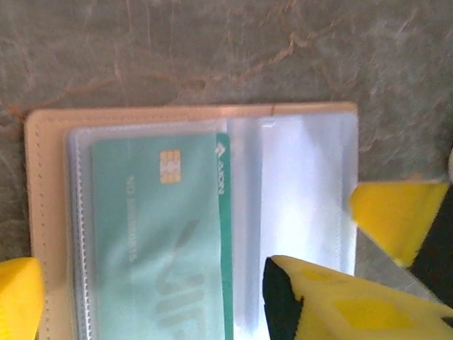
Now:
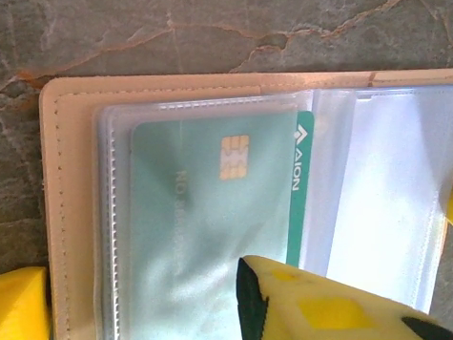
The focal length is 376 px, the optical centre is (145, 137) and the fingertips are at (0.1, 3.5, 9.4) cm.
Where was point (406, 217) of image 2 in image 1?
[318, 218]
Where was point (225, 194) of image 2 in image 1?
[166, 195]
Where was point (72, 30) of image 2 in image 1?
[47, 78]
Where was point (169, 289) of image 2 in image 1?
[127, 271]
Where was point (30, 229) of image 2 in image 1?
[16, 229]
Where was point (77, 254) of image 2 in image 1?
[54, 244]
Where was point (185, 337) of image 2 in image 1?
[143, 314]
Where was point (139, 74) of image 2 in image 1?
[97, 108]
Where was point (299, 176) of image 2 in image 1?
[223, 182]
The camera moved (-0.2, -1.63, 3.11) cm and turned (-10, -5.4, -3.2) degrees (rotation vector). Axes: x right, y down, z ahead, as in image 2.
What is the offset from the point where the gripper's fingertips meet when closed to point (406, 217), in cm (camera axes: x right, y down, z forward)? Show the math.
Same point in image 1: (318, 218)
Lens distortion: small
Corrected for the turn = (318, 218) rotated by (10, 5.4, 3.2) degrees = (355, 164)
Parallax in y = 164 - 217 = -53 px
Pixels from centre = 164 - 137 = 27 px
Depth = (focal length * move down - pixels from centre * move ahead) / parallax = (376 * (-1.63) - 27 * 3.11) / (-53) = (-612.88 - 83.97) / (-53) = -696.85 / (-53) = 13.1 cm
Right of the camera = (x - centre x) * depth / focal length = (406 - 145) * 13.1 / 376 = 9.1 cm
Down from the camera = (y - centre y) * depth / focal length = (217 - 137) * 13.1 / 376 = 2.8 cm
From the fingertips = (right, down, depth) - fingertips = (9.1, 2.8, 13.1) - (0.1, 3.5, 9.4) = (9.0, -0.7, 3.7) cm
Would closing now pinch that exact spot? no
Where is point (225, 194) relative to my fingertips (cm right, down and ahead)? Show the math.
Same point in image 1: (166, 195)
Lens distortion: small
Corrected for the turn = (166, 195) rotated by (10, 5.4, 3.2) degrees = (200, 131)
Parallax in y = 131 - 194 = -63 px
Pixels from centre = 131 - 137 = -6 px
Depth = (focal length * move down - pixels from centre * move ahead) / parallax = (376 * (-1.63) - (-6) * 3.11) / (-63) = (-612.88 - (-18.66)) / (-63) = -594.22 / (-63) = 9.4 cm
Right of the camera = (x - centre x) * depth / focal length = (225 - 145) * 9.4 / 376 = 2.0 cm
Down from the camera = (y - centre y) * depth / focal length = (194 - 137) * 9.4 / 376 = 1.4 cm
From the fingertips = (right, down, depth) - fingertips = (2.0, 1.4, 9.4) - (0.1, 3.5, 9.4) = (1.9, -2.1, 0.0) cm
Would closing now pinch that exact spot? maybe
